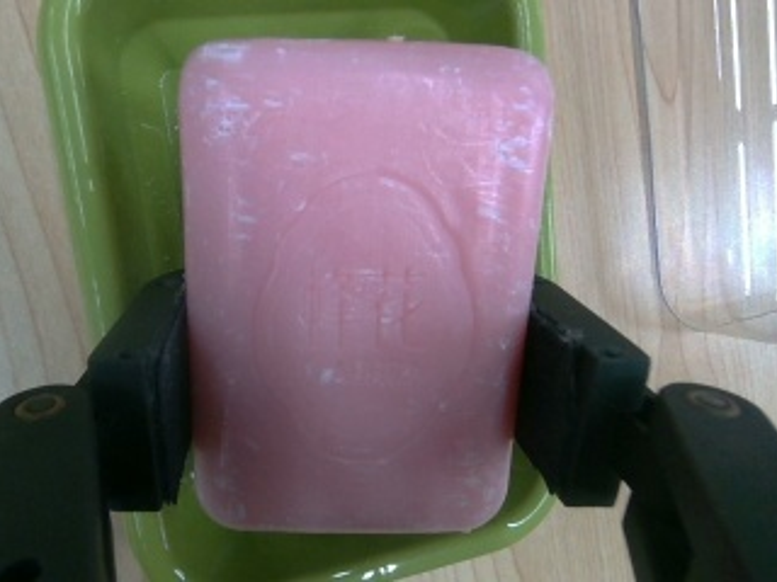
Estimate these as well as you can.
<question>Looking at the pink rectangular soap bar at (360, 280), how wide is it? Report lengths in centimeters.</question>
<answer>about 4.6 centimeters</answer>
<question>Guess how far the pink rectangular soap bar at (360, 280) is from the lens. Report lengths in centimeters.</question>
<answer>about 6.8 centimeters</answer>
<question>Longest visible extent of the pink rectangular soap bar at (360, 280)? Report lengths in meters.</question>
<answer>about 0.067 meters</answer>
